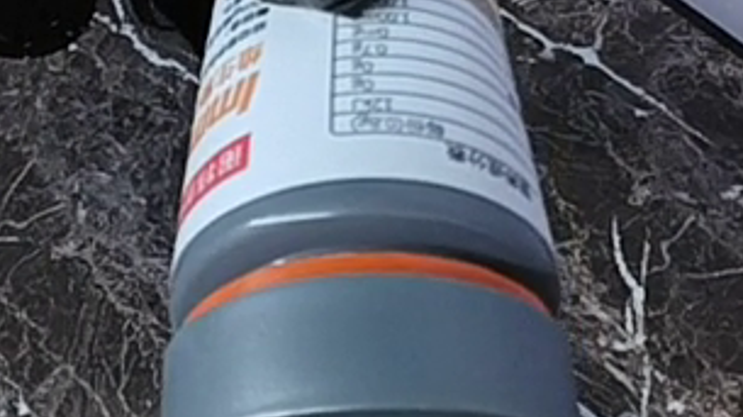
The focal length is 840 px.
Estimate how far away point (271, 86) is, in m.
0.11
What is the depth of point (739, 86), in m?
0.52
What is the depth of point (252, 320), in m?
0.09
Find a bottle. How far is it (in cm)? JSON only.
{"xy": [371, 364], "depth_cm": 8.4}
